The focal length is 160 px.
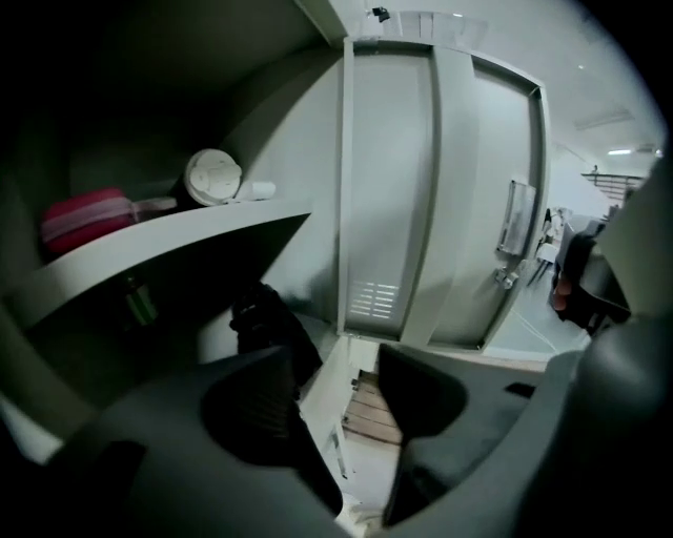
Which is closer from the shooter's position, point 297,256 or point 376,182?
point 376,182

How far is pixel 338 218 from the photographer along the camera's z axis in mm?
200

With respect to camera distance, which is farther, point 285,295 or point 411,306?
point 285,295

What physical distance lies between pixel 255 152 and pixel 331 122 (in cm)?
13.5

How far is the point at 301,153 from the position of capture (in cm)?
18.1

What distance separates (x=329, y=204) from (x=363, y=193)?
4.7cm

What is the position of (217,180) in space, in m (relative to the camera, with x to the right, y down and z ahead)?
(-0.176, -0.131, 0.185)

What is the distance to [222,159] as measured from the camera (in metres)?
0.18

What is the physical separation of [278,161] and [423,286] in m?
0.26

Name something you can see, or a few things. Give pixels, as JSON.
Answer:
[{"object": "black folded umbrella", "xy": [272, 328]}, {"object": "pink pouch", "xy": [84, 219]}]

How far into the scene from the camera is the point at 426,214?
0.16 metres

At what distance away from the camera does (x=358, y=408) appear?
2.610 ft

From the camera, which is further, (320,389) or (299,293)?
(299,293)

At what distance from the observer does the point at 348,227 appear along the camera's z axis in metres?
0.18

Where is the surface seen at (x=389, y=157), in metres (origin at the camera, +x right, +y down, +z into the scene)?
(0.059, -0.121, 0.148)

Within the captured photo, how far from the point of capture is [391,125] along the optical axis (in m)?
0.13

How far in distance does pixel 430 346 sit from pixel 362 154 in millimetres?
285

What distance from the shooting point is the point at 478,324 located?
0.19 meters
